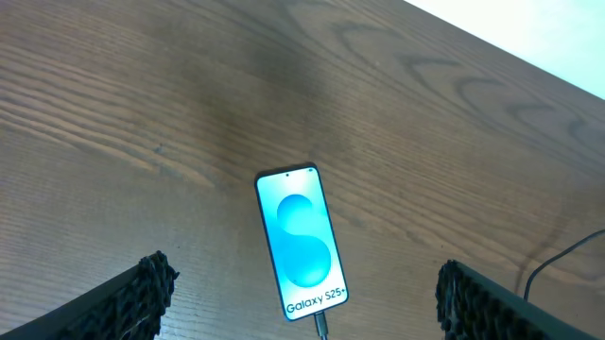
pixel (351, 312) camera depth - 346 millimetres
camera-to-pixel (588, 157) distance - 523 millimetres
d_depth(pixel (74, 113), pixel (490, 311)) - 225 millimetres
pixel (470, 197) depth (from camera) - 428 millimetres
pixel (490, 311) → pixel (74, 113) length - 366 millimetres
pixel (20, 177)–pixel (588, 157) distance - 787 millimetres
